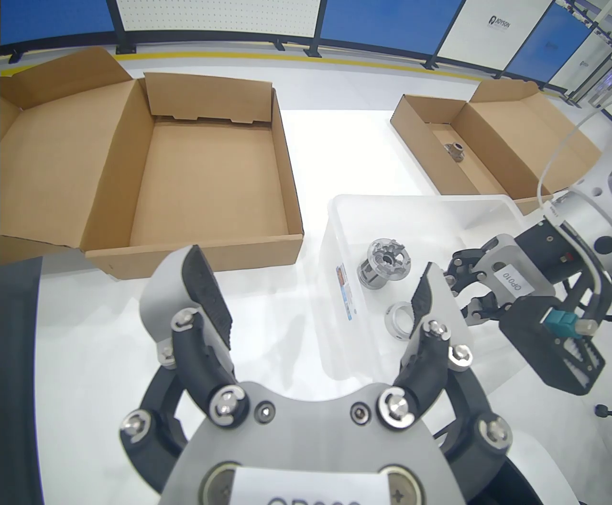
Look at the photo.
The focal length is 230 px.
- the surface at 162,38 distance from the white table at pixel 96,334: 2.027 m
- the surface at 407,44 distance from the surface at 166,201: 2.667 m
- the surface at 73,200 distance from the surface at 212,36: 1.927 m
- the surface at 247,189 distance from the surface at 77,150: 0.220 m
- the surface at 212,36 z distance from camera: 1.471 m
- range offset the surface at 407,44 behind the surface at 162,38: 0.524 m
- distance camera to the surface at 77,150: 0.266 m
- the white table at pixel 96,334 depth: 0.242 m
